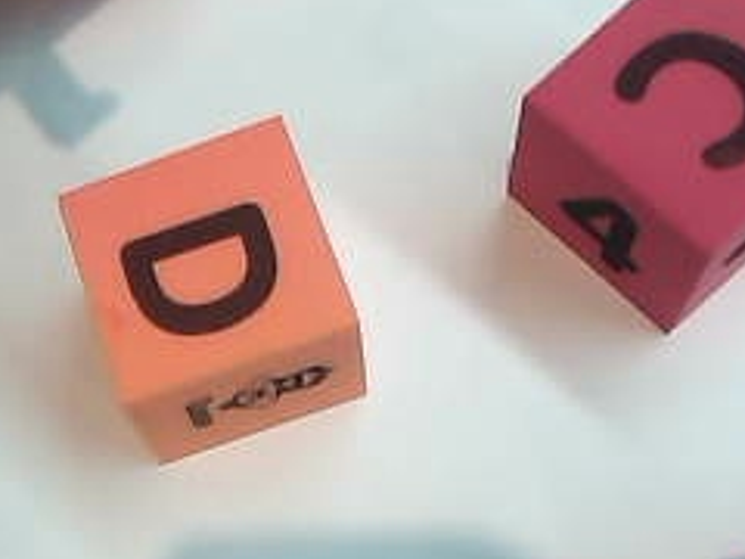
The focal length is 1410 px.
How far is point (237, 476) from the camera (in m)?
0.325
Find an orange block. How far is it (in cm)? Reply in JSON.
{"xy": [221, 302], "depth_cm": 28.5}
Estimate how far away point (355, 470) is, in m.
0.322
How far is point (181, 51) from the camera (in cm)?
36.3
